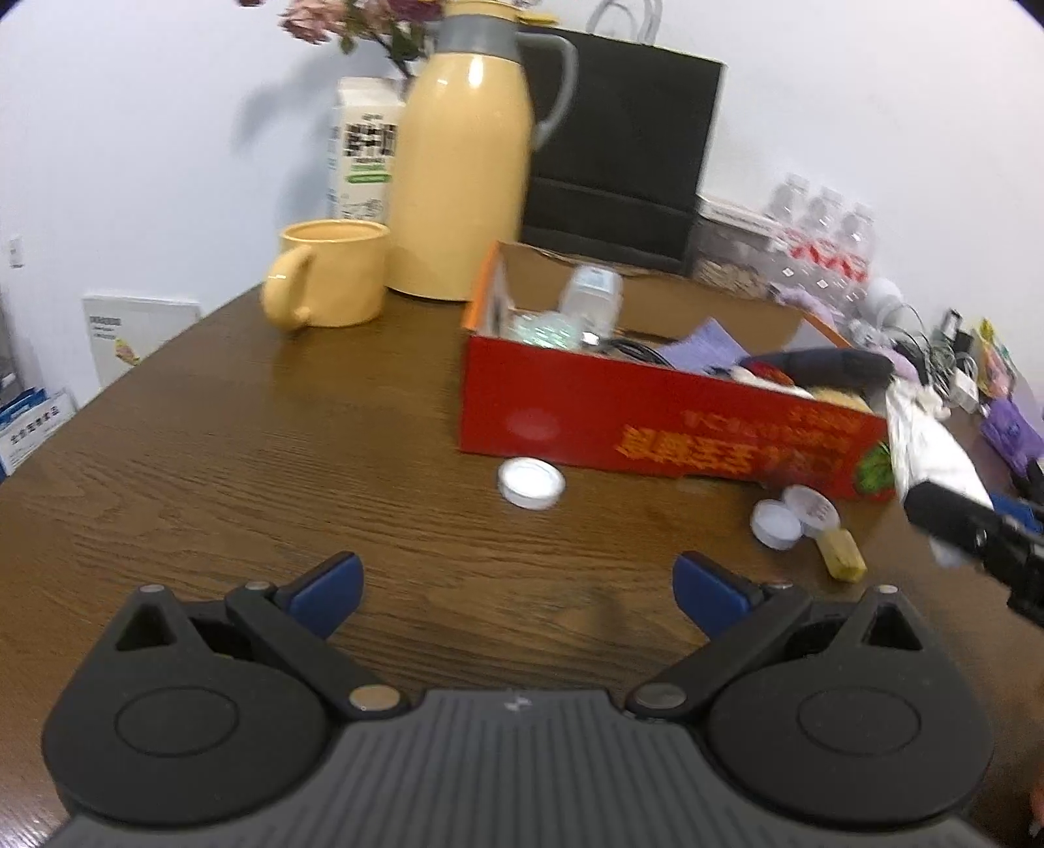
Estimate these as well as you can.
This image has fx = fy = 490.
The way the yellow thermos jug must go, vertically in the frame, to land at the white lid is down.
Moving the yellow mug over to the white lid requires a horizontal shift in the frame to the right.
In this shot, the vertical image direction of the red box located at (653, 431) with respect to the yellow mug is down.
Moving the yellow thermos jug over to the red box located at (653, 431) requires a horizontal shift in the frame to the right.
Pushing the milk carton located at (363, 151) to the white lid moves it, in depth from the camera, closer
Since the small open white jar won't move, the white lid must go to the right in the image to meet it.
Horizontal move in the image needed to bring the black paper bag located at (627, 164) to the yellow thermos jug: left.
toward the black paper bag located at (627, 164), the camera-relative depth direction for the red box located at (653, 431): farther
